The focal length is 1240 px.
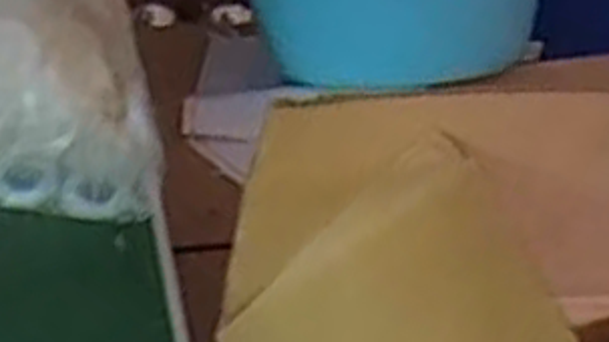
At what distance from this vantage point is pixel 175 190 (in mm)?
1267

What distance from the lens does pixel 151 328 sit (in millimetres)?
1007

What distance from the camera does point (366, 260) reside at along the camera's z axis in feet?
2.40

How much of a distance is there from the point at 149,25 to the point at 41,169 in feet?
2.19

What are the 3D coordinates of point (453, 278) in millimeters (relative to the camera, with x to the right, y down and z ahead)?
(85, 62, 717)

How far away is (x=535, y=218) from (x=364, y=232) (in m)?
0.19

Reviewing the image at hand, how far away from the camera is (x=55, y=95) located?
1.00 m

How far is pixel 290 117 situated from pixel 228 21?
0.96 m

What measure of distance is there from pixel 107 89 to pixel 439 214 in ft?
1.21

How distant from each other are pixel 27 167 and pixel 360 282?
39.8 centimetres

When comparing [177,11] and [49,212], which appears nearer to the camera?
[49,212]

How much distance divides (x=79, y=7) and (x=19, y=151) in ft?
0.43

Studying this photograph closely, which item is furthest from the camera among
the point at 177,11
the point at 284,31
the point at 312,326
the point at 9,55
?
the point at 177,11

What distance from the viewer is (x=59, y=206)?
3.389 feet

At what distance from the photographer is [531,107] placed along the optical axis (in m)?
0.79

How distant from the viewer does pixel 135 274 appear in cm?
101.3

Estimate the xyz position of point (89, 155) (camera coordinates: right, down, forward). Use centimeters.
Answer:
(-18.0, -1.3, 102.8)

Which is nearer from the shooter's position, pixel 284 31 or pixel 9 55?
pixel 9 55

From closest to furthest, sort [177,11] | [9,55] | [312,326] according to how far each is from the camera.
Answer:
[312,326], [9,55], [177,11]

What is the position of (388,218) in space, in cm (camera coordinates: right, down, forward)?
(5.0, 2.8, 75.0)

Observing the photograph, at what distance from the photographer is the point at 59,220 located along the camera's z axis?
1025mm

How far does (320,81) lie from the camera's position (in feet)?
4.80

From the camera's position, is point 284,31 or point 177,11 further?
point 177,11
